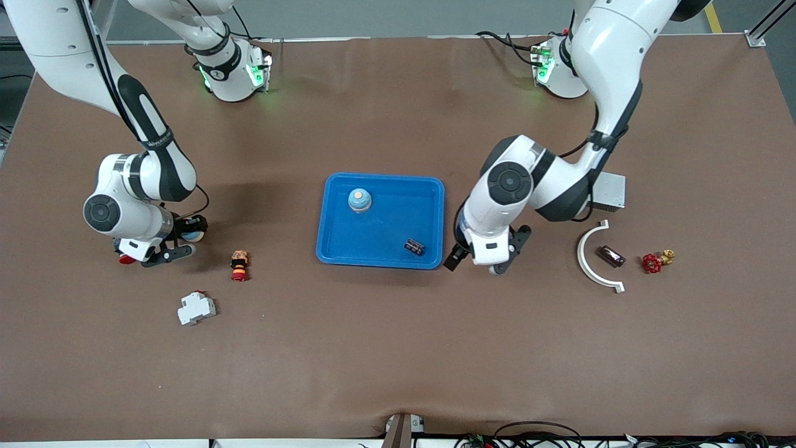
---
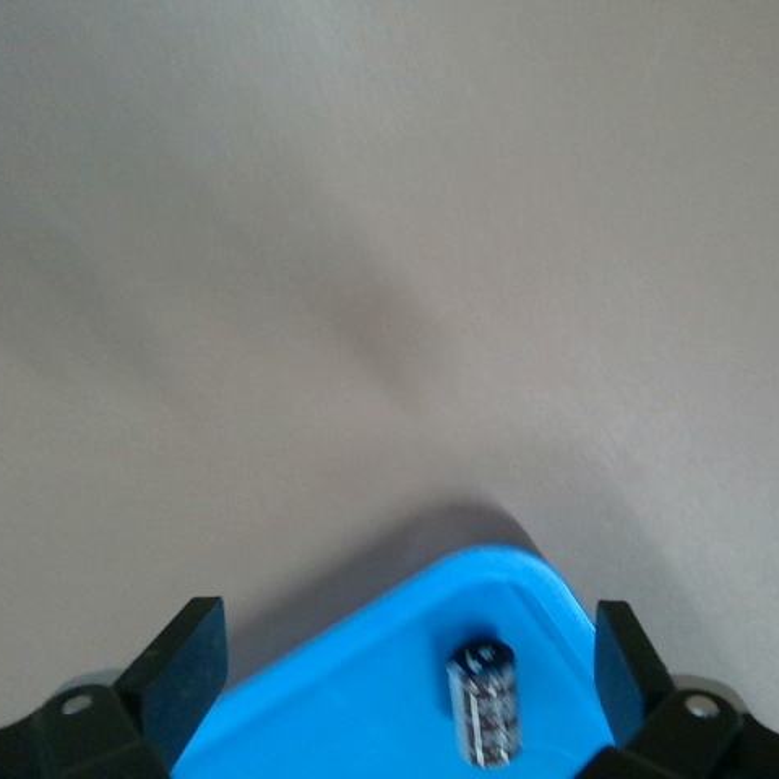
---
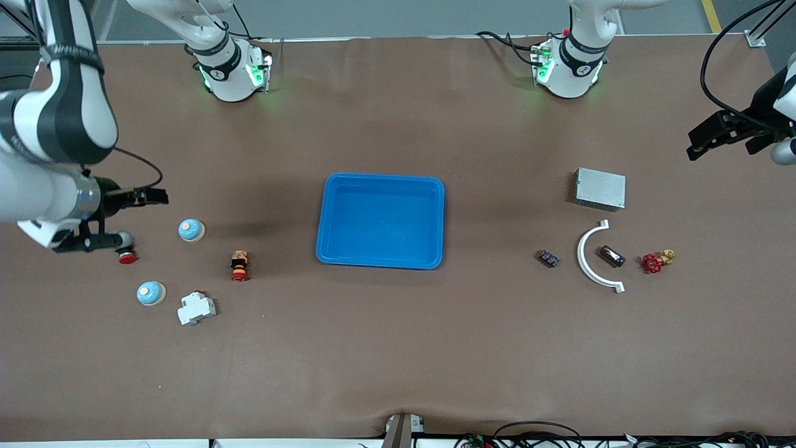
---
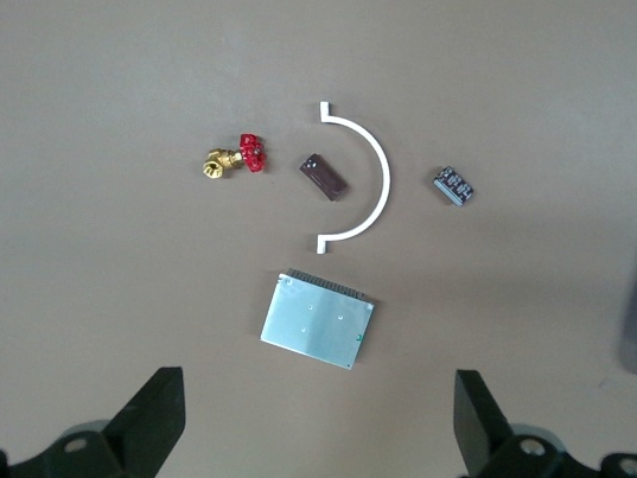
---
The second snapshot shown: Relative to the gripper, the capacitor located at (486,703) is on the right.
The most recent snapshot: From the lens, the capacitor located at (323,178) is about 59.6 cm away.
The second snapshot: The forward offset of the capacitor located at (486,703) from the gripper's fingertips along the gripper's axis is 9.3 cm.
